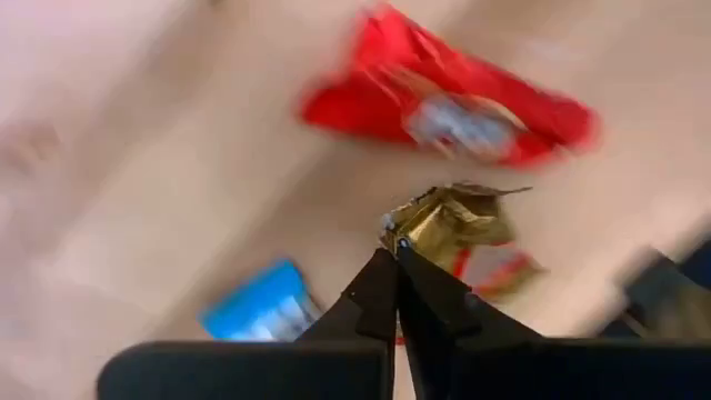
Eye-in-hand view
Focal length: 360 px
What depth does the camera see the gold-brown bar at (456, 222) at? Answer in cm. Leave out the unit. 12.9
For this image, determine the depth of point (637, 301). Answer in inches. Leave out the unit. 7.7
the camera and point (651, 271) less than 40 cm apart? yes
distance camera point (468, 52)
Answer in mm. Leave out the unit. 109
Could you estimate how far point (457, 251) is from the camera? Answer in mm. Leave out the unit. 135
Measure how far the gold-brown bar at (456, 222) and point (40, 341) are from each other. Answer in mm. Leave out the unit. 144
